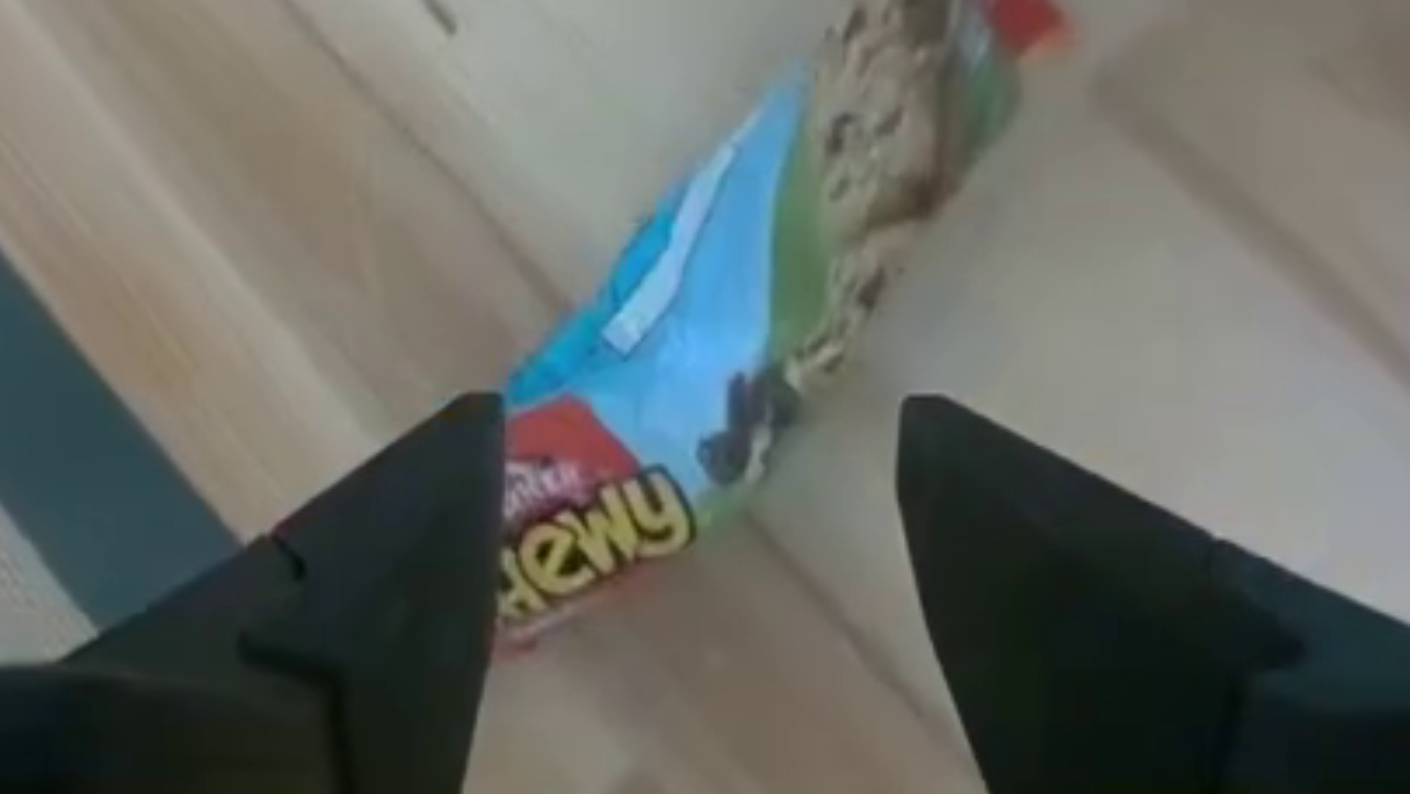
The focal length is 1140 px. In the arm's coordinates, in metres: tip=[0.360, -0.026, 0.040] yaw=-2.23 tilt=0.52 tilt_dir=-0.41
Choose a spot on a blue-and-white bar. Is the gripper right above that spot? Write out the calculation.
Blue-and-white bar: at (799, 290)
Spot straight below the gripper: (720, 429)
Gap right in the image ~ 0.010 m
Gap up in the image ~ 0.018 m
Image right, in the arm's axes = (cos(yaw), sin(yaw)) = (cos(-2.23), sin(-2.23)) = (-0.612, -0.790)
Image up, in the arm's axes = (-sin(yaw), cos(yaw)) = (0.790, -0.612)
Move = gap right * image right + gap up * image up = 0.010 * (-0.612, -0.790) + 0.018 * (0.790, -0.612) = (0.008, -0.019) m
New position = tip + move = (0.360, -0.026) + (0.008, -0.019) = (0.368, -0.045) m
Distance to move = sqrt(0.008**2 + (-0.019)**2) = 0.021 m
Lined up (within 0.02 m)? 0.021 >= 0.02, so no
